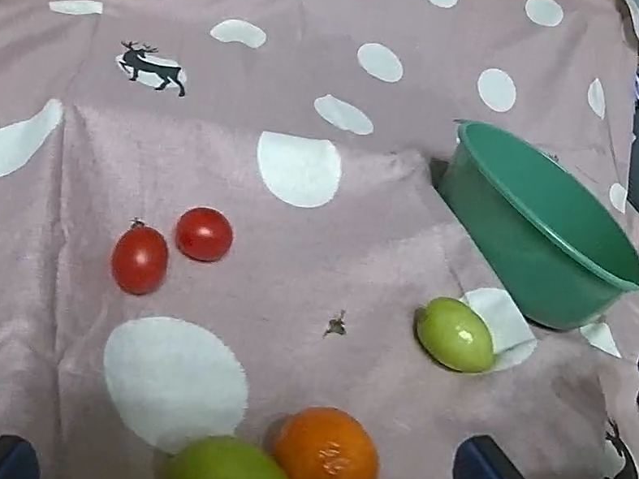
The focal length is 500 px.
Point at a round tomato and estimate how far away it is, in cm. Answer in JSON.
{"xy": [202, 235], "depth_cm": 25.9}
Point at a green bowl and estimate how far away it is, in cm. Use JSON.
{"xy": [559, 253], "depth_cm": 28.6}
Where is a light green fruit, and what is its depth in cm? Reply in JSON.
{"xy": [455, 337], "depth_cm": 26.0}
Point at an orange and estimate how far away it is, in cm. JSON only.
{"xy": [324, 450], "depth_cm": 17.0}
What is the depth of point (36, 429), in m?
0.150
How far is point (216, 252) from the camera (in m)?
0.265
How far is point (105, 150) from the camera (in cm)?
28.1
